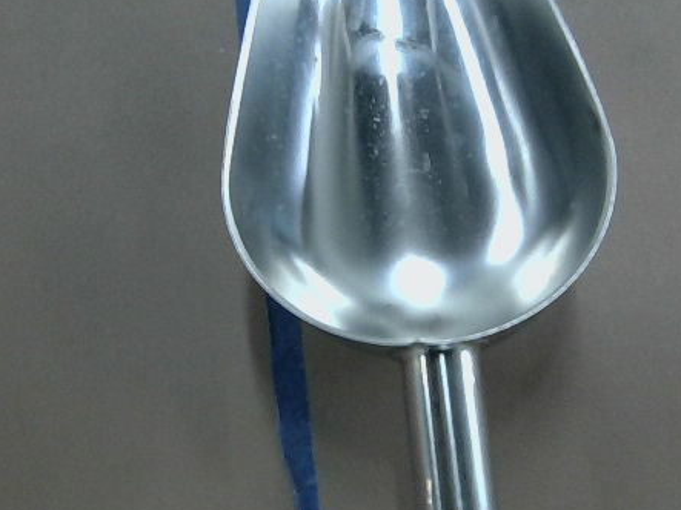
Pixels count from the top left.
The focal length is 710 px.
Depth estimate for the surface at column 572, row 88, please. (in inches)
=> Around 7.9 inches
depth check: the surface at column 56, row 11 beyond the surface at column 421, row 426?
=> Yep
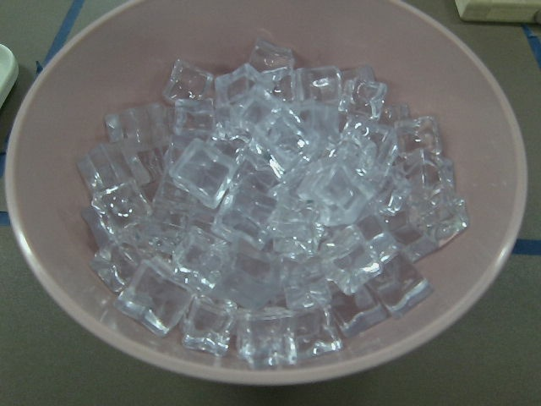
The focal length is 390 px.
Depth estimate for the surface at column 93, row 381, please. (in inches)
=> Around 7.8 inches
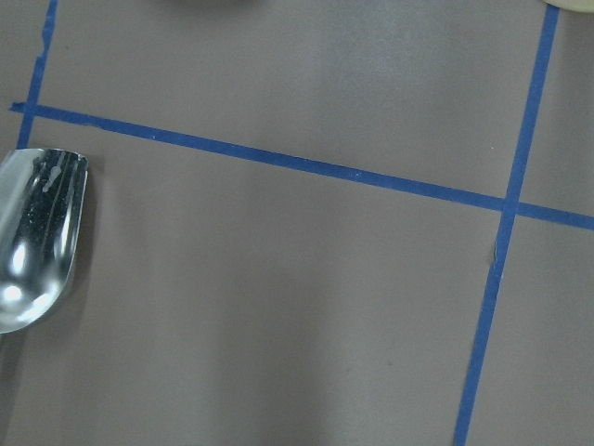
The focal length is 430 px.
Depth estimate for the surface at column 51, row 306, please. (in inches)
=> Around 13.3 inches
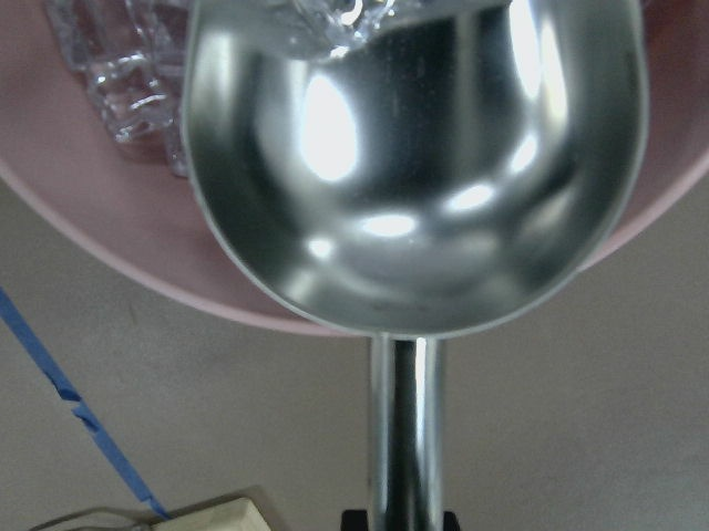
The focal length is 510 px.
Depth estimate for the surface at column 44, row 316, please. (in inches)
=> Around 9.8 inches
